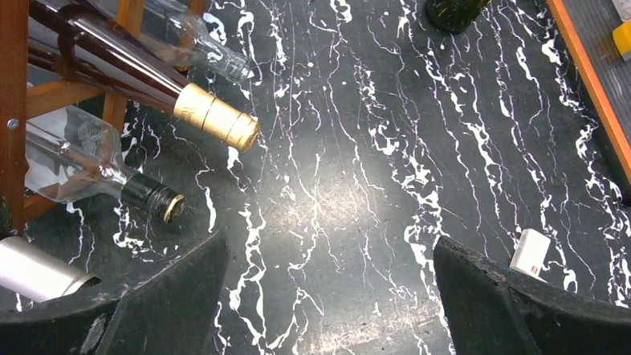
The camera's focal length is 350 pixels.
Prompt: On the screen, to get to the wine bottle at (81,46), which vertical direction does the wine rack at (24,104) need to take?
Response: Up

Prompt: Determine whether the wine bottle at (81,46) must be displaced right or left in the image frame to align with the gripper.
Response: Right

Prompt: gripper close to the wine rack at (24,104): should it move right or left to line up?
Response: Left

